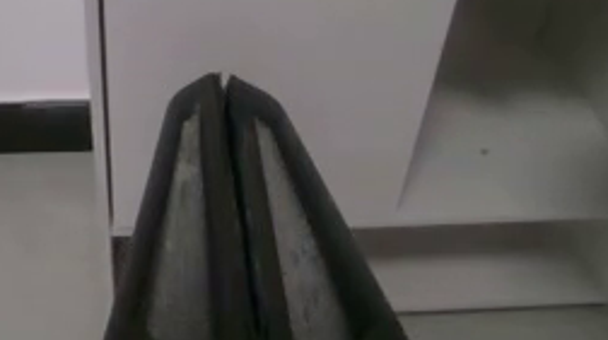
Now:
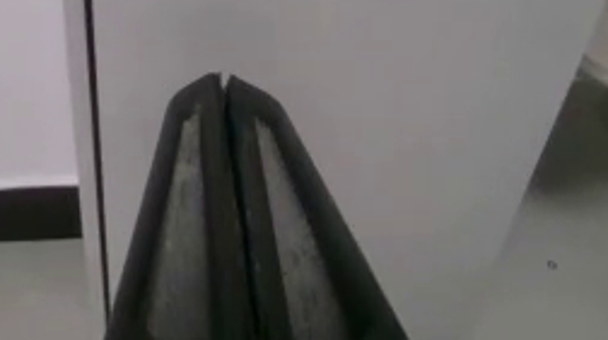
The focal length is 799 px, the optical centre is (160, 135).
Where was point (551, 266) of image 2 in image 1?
[483, 151]
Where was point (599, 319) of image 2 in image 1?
[519, 189]
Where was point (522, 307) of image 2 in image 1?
[456, 180]
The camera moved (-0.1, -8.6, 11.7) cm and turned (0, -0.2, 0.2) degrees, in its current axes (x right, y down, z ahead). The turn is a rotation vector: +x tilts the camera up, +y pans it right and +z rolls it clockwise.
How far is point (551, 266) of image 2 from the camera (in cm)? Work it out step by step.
Match in image 1: (483, 151)
Lens distortion: small
Corrected for the turn = (483, 151) rotated by (0, 0.2, -0.2) degrees = (486, 150)
Shift in y = 150 − 266 = -116 px
Pixels from centre = 150 − 135 = 15 px
Depth = (focal length × move down − pixels from centre × move ahead) / shift = (799 × (-8.6) − 15 × 11.7) / (-116) = (-6871.4 − 175.5) / (-116) = -7046.9 / (-116) = 60.7 cm
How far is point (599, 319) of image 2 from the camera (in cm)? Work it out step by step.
Match in image 1: (519, 189)
Lens distortion: small
Corrected for the turn = (519, 189) rotated by (0, 0.2, -0.2) degrees = (523, 188)
Shift in y = 188 − 319 = -131 px
Pixels from centre = 188 − 135 = 53 px
Depth = (focal length × move down − pixels from centre × move ahead) / shift = (799 × (-8.6) − 53 × 11.7) / (-131) = (-6871.4 − 620.1) / (-131) = -7491.5 / (-131) = 57.2 cm
